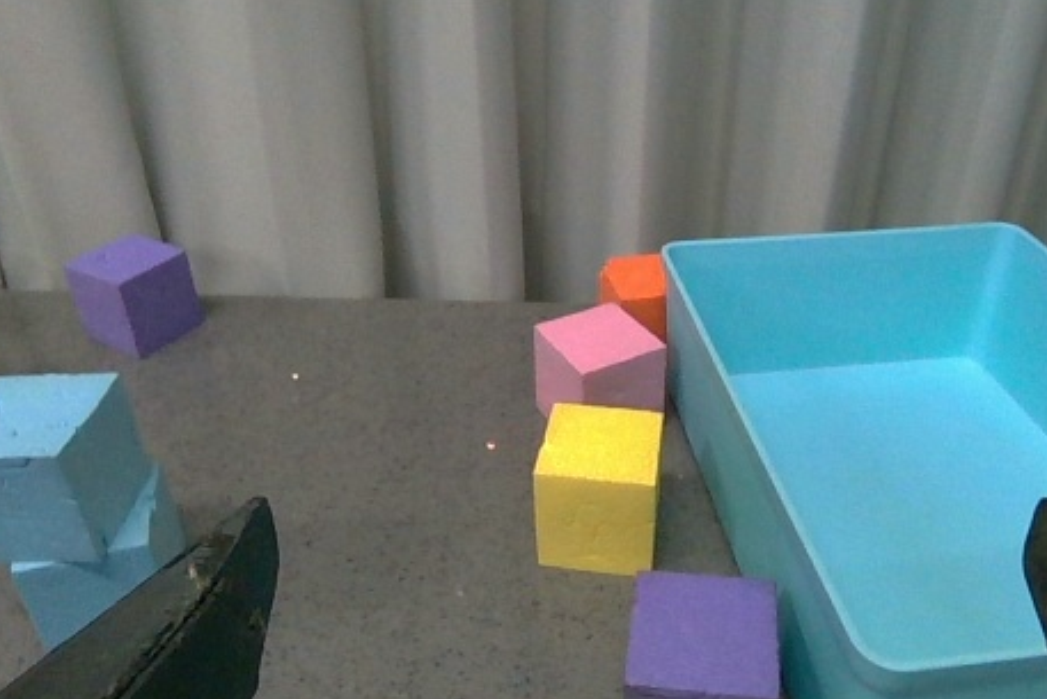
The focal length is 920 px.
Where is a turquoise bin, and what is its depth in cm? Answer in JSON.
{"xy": [890, 388], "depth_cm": 59.9}
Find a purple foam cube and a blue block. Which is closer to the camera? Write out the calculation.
Purple foam cube: at (131, 285), depth ≈ 61.8 cm
Blue block: at (40, 468), depth ≈ 36.1 cm
Compare the depths: 36.1 < 61.8
Answer: blue block
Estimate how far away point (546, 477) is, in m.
0.440
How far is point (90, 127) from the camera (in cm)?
63.8
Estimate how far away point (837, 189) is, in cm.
67.1
